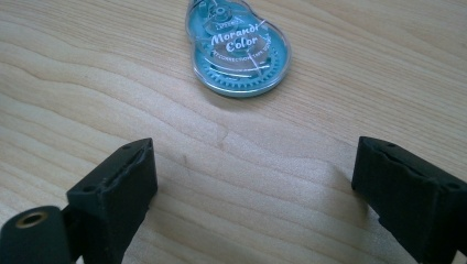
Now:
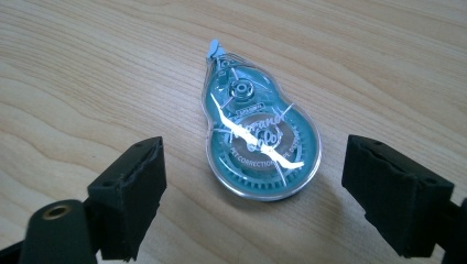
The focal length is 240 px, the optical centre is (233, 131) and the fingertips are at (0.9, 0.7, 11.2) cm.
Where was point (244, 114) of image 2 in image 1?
[223, 27]
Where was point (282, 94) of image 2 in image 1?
[256, 15]
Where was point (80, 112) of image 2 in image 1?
[71, 44]
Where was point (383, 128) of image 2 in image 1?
[345, 46]
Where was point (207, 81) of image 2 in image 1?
[189, 11]
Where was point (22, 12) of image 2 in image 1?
out of view
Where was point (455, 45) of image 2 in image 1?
out of view
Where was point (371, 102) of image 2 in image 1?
[334, 28]
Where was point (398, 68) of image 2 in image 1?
[356, 4]
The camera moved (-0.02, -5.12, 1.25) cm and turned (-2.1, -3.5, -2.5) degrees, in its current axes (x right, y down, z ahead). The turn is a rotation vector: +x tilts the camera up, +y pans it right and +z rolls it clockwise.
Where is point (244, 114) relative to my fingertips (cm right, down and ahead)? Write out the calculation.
Match in image 1: (223, 27)
Lens distortion: small
With the camera's turn undone = (223, 27) rotated by (2.1, 3.5, 2.5) degrees = (242, 16)
Disparity in y = 16 − 114 = -98 px
Pixels from centre = 16 − 131 = -115 px
Depth = (focal length × move down − pixels from centre × move ahead) / disparity = (240 × (-5.12) − (-115) × 1.25) / (-98) = (-1228.8 − (-143.75)) / (-98) = -1085.05 / (-98) = 11.1 cm
Right of the camera = (x − centre x) × depth / focal length = (244 − 233) × 11.1 / 240 = 0.5 cm
Down from the camera = (y − centre y) × depth / focal length = (114 − 131) × 11.1 / 240 = -0.8 cm
From the fingertips = (right, down, depth) − fingertips = (0.5, -0.8, 11.1) − (0.9, 0.7, 11.2) = (-0.4, -1.5, -0.1) cm
Between the fingers? maybe
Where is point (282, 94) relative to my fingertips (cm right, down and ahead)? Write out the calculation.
Match in image 1: (256, 15)
Lens distortion: small
With the camera's turn undone = (256, 15) rotated by (2.1, 3.5, 2.5) degrees = (277, 4)
Disparity in y = 4 − 94 = -90 px
Pixels from centre = 4 − 131 = -127 px
Depth = (focal length × move down − pixels from centre × move ahead) / disparity = (240 × (-5.12) − (-127) × 1.25) / (-90) = (-1228.8 − (-158.75)) / (-90) = -1070.05 / (-90) = 11.9 cm
Right of the camera = (x − centre x) × depth / focal length = (282 − 233) × 11.9 / 240 = 2.4 cm
Down from the camera = (y − centre y) × depth / focal length = (94 − 131) × 11.9 / 240 = -1.8 cm
From the fingertips = (right, down, depth) − fingertips = (2.4, -1.8, 11.9) − (0.9, 0.7, 11.2) = (1.5, -2.5, 0.7) cm
Between the fingers? no
